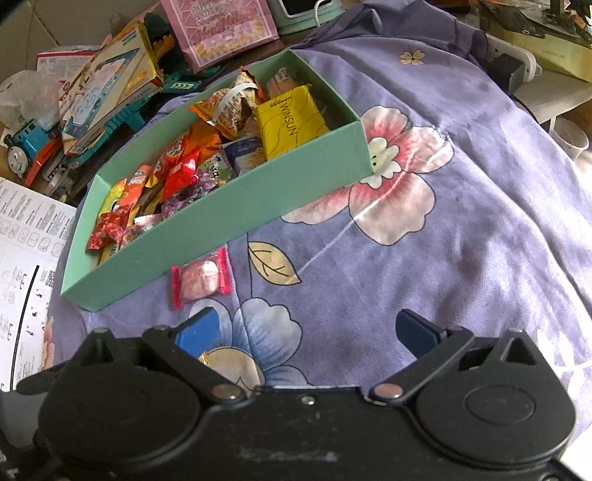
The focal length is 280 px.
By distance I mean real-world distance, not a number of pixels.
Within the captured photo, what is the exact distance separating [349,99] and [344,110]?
4.35 inches

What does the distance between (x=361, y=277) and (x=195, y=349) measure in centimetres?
12.2

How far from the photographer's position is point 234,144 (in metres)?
0.285

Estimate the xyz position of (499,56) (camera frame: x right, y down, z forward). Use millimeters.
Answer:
(293, -285, 261)

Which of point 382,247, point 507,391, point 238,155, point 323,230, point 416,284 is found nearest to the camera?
point 507,391

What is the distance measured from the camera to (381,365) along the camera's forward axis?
0.153 m

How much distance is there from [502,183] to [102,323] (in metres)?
0.450

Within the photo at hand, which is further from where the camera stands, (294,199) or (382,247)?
(294,199)

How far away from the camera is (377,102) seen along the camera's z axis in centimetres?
27.4

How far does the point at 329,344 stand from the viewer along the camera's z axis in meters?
0.172

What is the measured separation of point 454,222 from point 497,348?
13.4cm

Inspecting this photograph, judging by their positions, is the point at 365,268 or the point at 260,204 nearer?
the point at 365,268

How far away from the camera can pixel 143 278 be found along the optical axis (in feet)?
0.826

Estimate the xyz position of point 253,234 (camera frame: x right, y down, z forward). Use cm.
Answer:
(-4.7, -0.8, 24.0)

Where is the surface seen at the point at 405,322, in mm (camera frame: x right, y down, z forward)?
(44, 35, 112)

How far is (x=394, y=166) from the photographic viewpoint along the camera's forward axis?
0.221m

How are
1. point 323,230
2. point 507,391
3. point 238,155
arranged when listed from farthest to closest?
point 238,155, point 323,230, point 507,391

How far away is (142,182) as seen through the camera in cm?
35.2

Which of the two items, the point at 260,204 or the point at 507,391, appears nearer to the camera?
the point at 507,391

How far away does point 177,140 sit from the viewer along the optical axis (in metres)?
0.350

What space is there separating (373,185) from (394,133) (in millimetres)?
71

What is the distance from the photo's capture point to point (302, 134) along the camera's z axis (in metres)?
0.218

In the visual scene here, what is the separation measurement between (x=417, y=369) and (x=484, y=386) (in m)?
0.019
